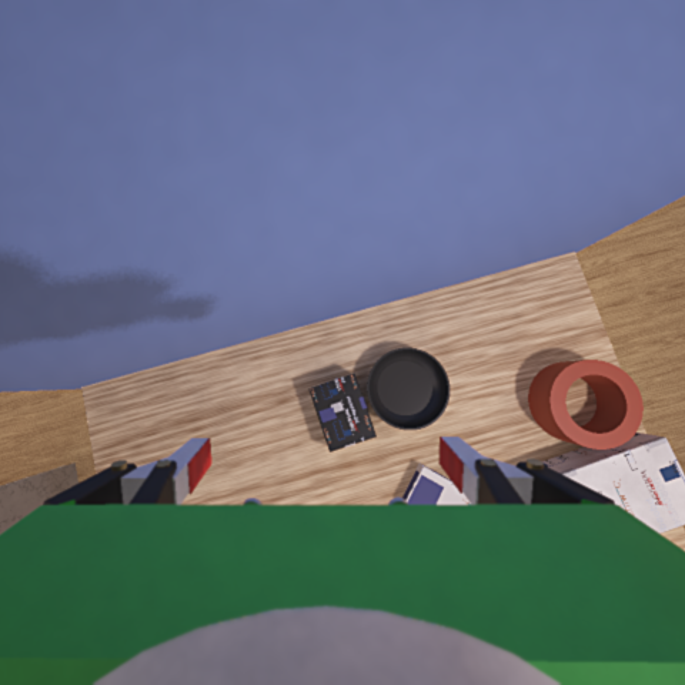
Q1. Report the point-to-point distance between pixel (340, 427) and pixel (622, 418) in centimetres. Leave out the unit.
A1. 36.6

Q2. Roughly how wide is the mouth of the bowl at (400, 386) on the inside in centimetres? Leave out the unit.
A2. 11.0

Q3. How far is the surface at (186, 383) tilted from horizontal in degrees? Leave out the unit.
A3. 0

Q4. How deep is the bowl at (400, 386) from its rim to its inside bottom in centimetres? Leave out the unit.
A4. 2.4

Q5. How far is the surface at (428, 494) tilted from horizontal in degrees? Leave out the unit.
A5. 0

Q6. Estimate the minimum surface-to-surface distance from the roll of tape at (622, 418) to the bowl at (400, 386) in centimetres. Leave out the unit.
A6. 12.2

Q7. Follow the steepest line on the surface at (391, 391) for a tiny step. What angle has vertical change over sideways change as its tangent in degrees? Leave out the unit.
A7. 0

